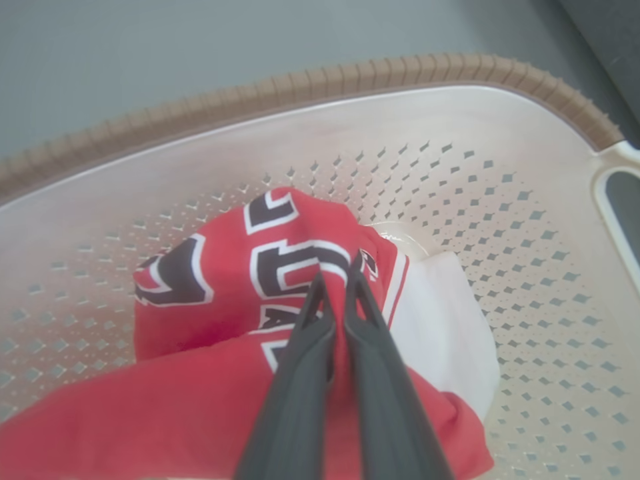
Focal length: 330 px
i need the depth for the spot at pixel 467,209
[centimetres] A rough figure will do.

about 20 cm

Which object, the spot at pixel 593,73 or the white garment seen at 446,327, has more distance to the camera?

the spot at pixel 593,73

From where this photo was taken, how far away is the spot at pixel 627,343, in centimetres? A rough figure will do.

about 13 cm

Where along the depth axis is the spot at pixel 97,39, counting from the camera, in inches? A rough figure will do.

about 12 in

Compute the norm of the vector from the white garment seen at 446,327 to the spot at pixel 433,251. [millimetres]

about 57 mm

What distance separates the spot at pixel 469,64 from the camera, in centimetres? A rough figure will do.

about 14 cm

